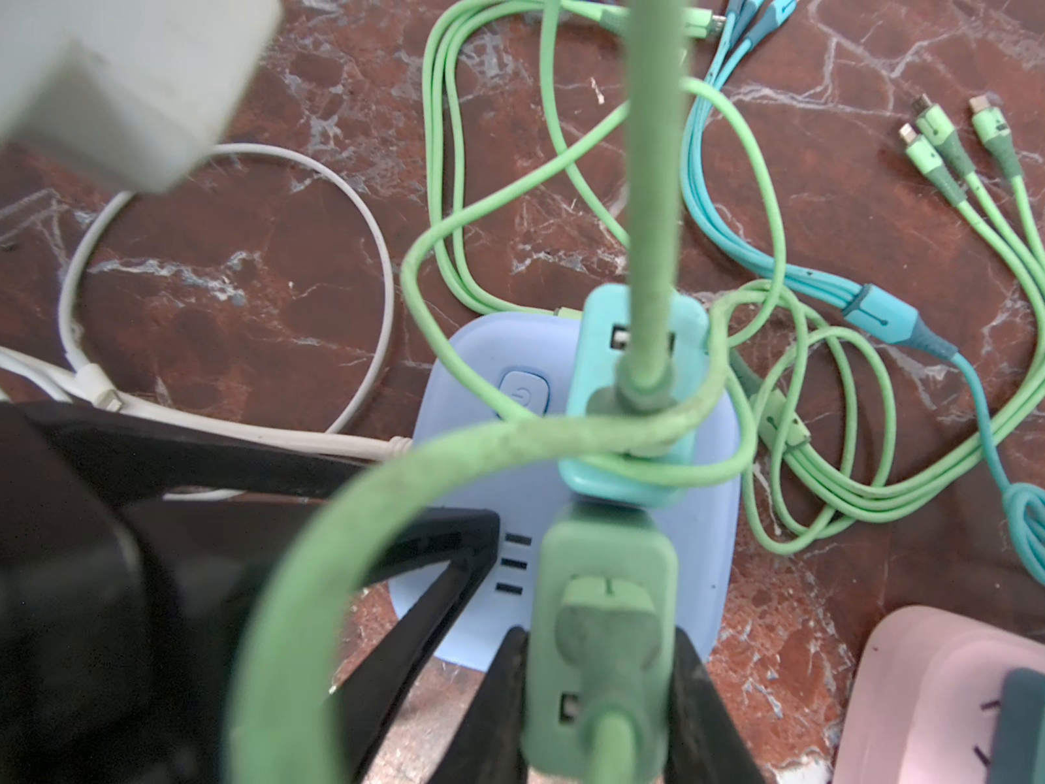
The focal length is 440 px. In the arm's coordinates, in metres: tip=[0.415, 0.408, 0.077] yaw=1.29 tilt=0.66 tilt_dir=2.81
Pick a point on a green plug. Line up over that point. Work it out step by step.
Green plug: at (602, 577)
Spot straight below the gripper: (583, 647)
Offset right in the image: about 0.004 m
Offset up in the image: about 0.017 m
Image right, in the arm's axes = (cos(yaw), sin(yaw)) = (cos(1.29), sin(1.29)) = (0.277, 0.961)
Image up, in the arm's axes = (-sin(yaw), cos(yaw)) = (-0.961, 0.277)
Move = offset right * image right + offset up * image up = 0.004 * (0.277, 0.961) + 0.017 * (-0.961, 0.277) = (-0.015, 0.009) m
New position = tip + move = (0.415, 0.408) + (-0.015, 0.009) = (0.400, 0.417) m
Length of the move = sqrt((-0.015)^2 + 0.009^2) = 0.017 m
Lined up already (within 0.02 m)? 0.017 < 0.02, so yes
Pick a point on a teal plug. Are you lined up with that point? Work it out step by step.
Teal plug: at (589, 353)
Spot straight below the gripper: (583, 647)
Offset right in the image: about 0.002 m
Offset up in the image: about 0.056 m
Image right, in the arm's axes = (cos(yaw), sin(yaw)) = (cos(1.29), sin(1.29)) = (0.277, 0.961)
Image up, in the arm's axes = (-sin(yaw), cos(yaw)) = (-0.961, 0.277)
Move = offset right * image right + offset up * image up = 0.002 * (0.277, 0.961) + 0.056 * (-0.961, 0.277) = (-0.053, 0.017) m
New position = tip + move = (0.415, 0.408) + (-0.053, 0.017) = (0.362, 0.425) m
Length of the move = sqrt((-0.053)^2 + 0.017^2) = 0.056 m
Lined up (within 0.02 m)? 0.056 >= 0.02, so no
